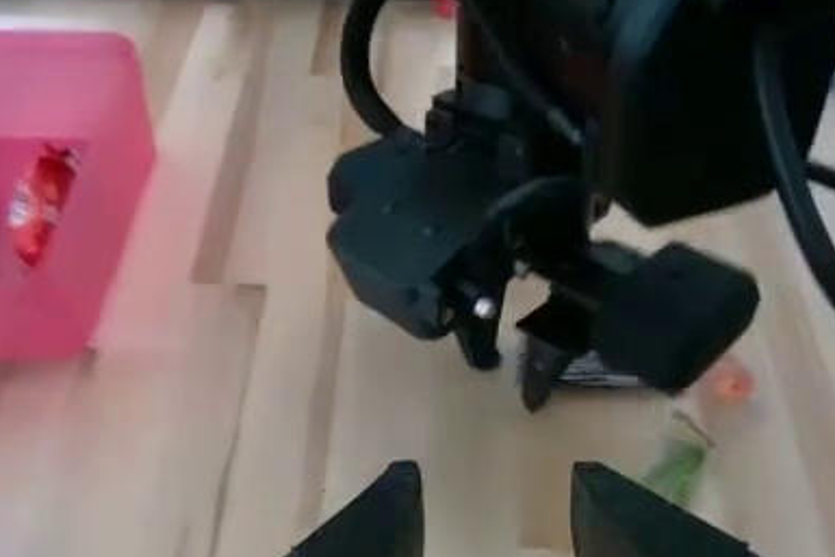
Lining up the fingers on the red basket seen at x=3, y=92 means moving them 271 millimeters to the left and 69 millimeters up.
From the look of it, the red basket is 417 millimeters from the camera.
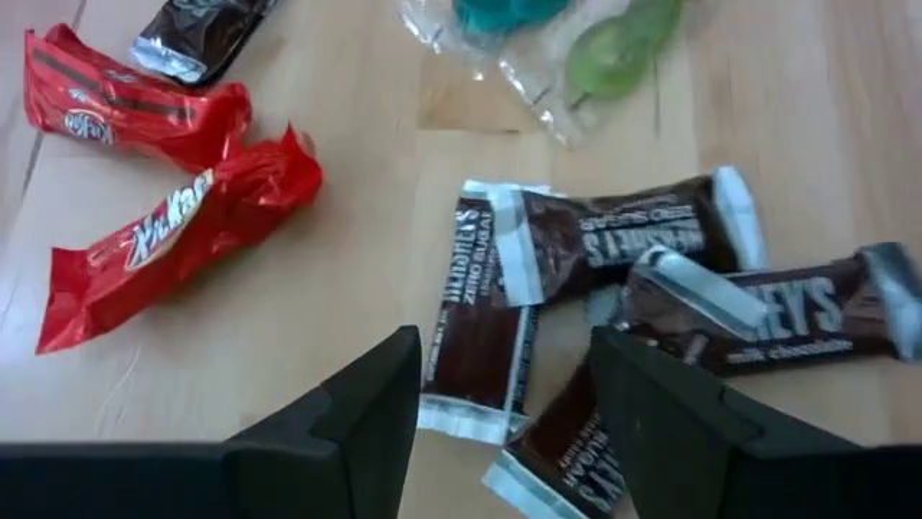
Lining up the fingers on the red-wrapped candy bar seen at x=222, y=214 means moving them 77 millimeters to the left and 25 millimeters up.
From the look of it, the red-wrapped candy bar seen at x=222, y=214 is 128 millimeters from the camera.
